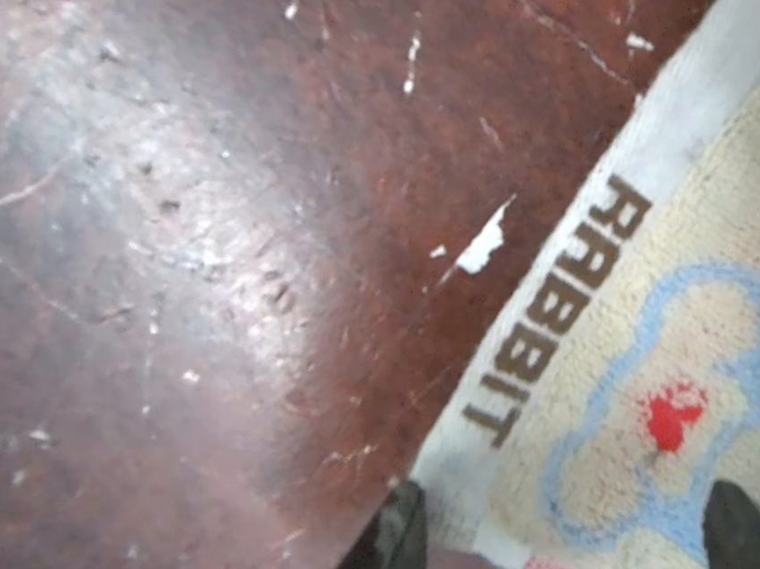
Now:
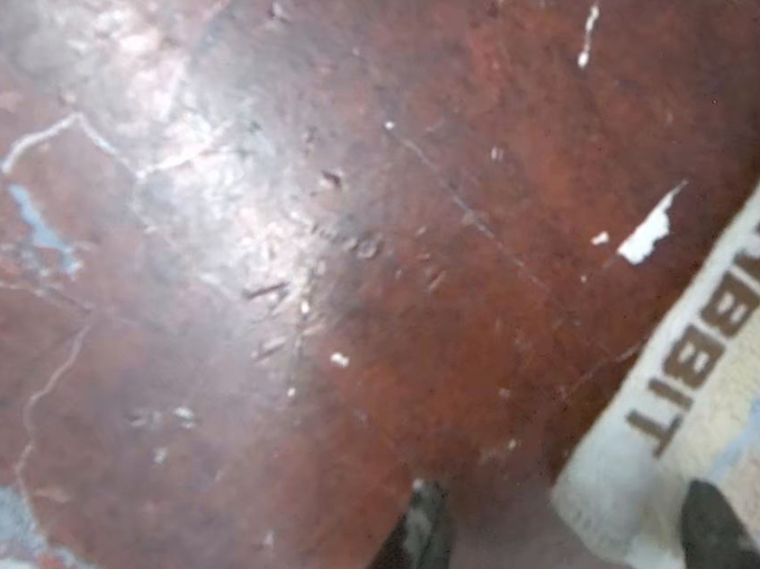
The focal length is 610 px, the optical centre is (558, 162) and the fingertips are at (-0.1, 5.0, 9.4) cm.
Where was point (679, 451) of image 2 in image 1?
[519, 442]
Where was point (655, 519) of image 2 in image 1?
[501, 508]
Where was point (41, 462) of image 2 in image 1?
out of view
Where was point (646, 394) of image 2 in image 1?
[480, 389]
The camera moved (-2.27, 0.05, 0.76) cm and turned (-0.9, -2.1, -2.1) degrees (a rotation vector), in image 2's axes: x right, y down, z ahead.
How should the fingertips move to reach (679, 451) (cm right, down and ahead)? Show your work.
Match in image 1: (519, 442)
Lens distortion: small
Without the rotation = (519, 442) rotated by (0.9, 2.1, 2.1) degrees = (532, 429)
Shift in x = 532 − 679 = -147 px
Pixels from centre = 532 − 558 = -26 px
Depth = (focal length × move right − pixels from centre × move ahead) / shift = (610 × (-2.27) − (-26) × 0.76) / (-147) = (-1384.7 − (-19.76)) / (-147) = -1364.94 / (-147) = 9.3 cm
Right of the camera ≈ 1.8 cm
Down from the camera ≈ 4.1 cm
Offset = (right, down, depth) − fingertips = (1.8, 4.1, 9.3) − (-0.1, 5.0, 9.4) = (1.9, -0.9, -0.1) cm
Between the fingers? yes
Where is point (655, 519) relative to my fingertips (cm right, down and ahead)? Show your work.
Match in image 1: (501, 508)
Lens distortion: small
Without the rotation = (501, 508) rotated by (0.9, 2.1, 2.1) degrees = (512, 493)
Shift in x = 512 − 655 = -143 px
Pixels from centre = 512 − 558 = -46 px
Depth = (focal length × move right − pixels from centre × move ahead) / shift = (610 × (-2.27) − (-46) × 0.76) / (-143) = (-1384.7 − (-34.96)) / (-143) = -1349.74 / (-143) = 9.4 cm
Right of the camera ≈ 1.5 cm
Down from the camera ≈ 5.1 cm
Offset = (right, down, depth) − fingertips = (1.5, 5.1, 9.4) − (-0.1, 5.0, 9.4) = (1.6, 0.1, 0.0) cm
Between the fingers? yes
